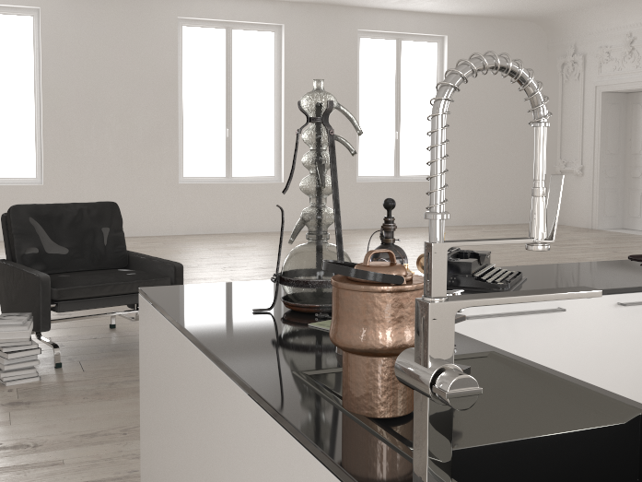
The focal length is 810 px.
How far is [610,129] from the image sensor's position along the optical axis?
14.3 metres

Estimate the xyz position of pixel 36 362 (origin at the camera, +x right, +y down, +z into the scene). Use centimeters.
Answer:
(-165, 70, 475)

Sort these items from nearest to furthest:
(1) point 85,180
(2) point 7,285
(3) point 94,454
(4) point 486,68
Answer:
(4) point 486,68 < (3) point 94,454 < (2) point 7,285 < (1) point 85,180

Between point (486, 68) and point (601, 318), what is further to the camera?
point (601, 318)

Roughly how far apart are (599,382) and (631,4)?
11925mm

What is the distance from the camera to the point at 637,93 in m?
14.1

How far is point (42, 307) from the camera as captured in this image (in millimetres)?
4915

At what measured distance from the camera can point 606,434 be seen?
1391mm

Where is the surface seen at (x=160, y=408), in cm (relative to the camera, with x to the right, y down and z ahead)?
(-47, 49, 241)

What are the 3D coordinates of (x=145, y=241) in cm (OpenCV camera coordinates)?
(-258, 1, 1203)

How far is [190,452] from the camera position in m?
2.07

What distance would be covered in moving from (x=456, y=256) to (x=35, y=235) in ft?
11.8

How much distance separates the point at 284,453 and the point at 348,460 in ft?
0.74

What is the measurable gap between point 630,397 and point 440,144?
2.13m

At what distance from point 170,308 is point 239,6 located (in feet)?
37.6

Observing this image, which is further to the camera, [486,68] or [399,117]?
[399,117]

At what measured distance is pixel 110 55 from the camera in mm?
12377

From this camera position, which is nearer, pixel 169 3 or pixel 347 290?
pixel 347 290

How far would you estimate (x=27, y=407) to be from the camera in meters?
4.27

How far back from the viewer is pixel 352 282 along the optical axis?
1.38 metres

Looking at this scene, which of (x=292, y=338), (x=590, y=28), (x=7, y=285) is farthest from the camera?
(x=590, y=28)

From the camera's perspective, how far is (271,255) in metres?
10.5

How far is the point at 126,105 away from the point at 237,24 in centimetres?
229
